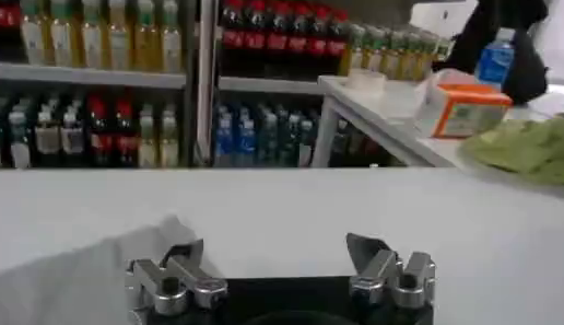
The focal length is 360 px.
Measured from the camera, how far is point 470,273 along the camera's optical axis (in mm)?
343

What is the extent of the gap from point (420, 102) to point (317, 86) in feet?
1.73

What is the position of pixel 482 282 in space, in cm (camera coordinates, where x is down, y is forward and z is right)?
(11.0, 33.2, 18.3)

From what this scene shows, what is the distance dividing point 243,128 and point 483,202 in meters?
0.88

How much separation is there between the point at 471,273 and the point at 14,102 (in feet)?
4.39

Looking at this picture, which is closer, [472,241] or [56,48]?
[472,241]

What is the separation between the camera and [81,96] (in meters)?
1.21

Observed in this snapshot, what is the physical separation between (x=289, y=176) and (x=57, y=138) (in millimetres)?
916

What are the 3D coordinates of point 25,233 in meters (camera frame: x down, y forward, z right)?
(0.060, 0.294, -0.216)

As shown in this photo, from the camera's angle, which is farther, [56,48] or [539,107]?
[539,107]

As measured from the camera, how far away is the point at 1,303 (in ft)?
0.76

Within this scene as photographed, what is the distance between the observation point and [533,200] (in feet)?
1.68

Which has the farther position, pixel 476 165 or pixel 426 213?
pixel 476 165

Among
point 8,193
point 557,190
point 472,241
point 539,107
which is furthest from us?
point 539,107

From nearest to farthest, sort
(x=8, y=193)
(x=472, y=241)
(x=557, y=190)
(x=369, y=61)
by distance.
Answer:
(x=8, y=193) → (x=472, y=241) → (x=557, y=190) → (x=369, y=61)

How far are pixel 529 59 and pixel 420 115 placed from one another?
1.818ft

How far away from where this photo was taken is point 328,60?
4.119 ft

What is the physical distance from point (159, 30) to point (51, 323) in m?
0.98

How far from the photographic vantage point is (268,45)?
1.17m

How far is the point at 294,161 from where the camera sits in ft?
4.45

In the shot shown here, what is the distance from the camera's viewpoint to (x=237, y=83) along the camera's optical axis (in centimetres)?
113.0

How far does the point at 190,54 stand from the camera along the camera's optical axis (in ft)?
3.29

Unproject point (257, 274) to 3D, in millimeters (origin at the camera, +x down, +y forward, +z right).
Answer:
(92, 296, -20)
